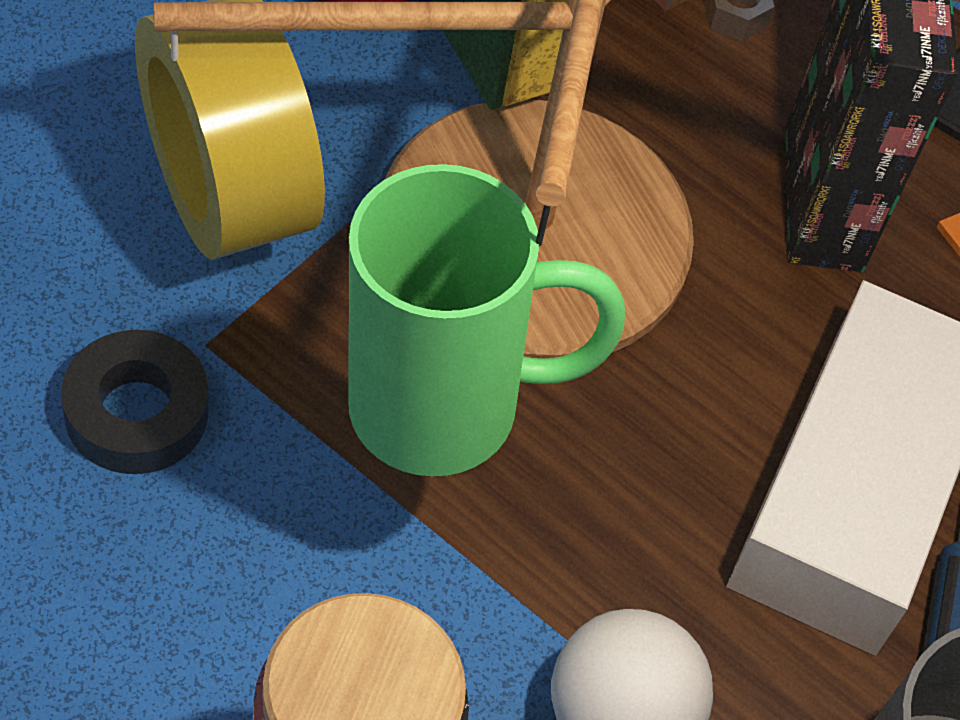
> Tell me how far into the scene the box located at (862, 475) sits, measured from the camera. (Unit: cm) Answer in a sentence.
That's 85.8 cm.
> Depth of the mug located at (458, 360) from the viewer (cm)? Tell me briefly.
70.0 cm or so.
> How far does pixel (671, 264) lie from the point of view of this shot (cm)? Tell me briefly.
Approximately 95.3 cm.
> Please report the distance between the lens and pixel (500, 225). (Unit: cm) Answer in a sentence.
Its depth is about 72.4 cm.
